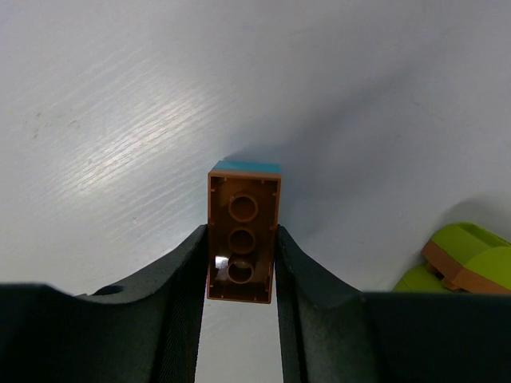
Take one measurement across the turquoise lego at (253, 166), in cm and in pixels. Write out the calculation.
Actual span ≈ 3.1 cm
Opposite edges: (216, 164), (280, 168)
Span in pixels = √((280 - 216)² + (168 - 164)²) = 64 px
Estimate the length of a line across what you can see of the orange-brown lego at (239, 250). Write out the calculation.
Actual span ≈ 6.0 cm
Opposite edges: (236, 300), (245, 171)
Span in pixels = √((245 - 236)² + (300 - 171)²) = 129 px
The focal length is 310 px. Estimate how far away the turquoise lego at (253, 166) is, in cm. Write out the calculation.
Distance = focal length · actual span / span in pixels = 310 · 3.1 / 64 = 15.0 cm
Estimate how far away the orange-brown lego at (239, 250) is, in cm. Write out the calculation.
Distance = focal length · actual span / span in pixels = 310 · 6.0 / 129 = 14.4 cm
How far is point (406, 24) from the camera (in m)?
0.140
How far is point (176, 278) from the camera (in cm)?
8.6
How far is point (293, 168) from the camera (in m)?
0.162
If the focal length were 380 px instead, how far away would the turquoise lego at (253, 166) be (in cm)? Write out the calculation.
Distance = focal length · actual span / span in pixels = 380 · 3.1 / 64 = 18.4 cm
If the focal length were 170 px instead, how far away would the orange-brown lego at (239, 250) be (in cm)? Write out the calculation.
Distance = focal length · actual span / span in pixels = 170 · 6.0 / 129 = 7.9 cm
